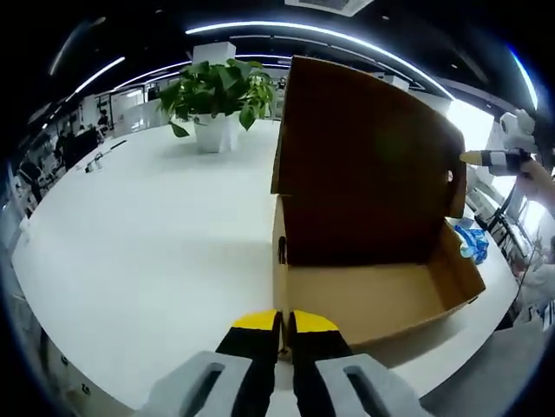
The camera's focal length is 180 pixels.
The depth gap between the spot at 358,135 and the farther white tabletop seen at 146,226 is 10.6 centimeters.
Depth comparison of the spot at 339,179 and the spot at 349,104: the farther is the spot at 339,179.
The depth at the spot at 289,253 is 23.2 centimeters.
